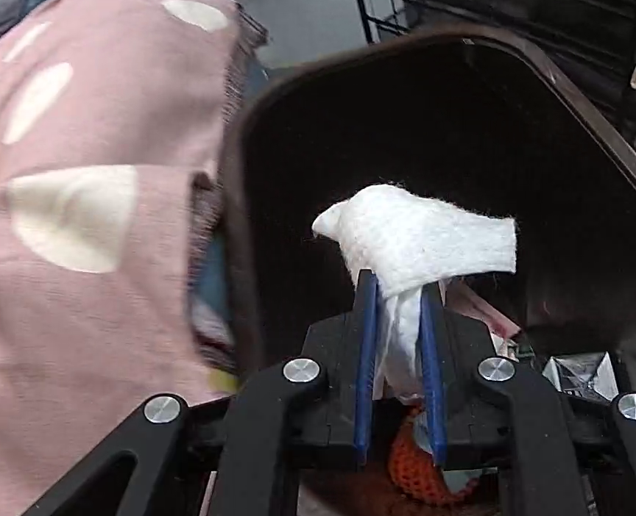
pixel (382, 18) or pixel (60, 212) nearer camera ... pixel (60, 212)
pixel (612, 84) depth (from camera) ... 39.9 cm
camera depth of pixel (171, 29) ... 32.8 cm
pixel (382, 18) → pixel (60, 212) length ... 67.9 cm
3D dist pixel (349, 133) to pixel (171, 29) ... 17.4 cm
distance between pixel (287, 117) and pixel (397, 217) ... 19.8 cm
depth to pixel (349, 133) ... 33.7 cm
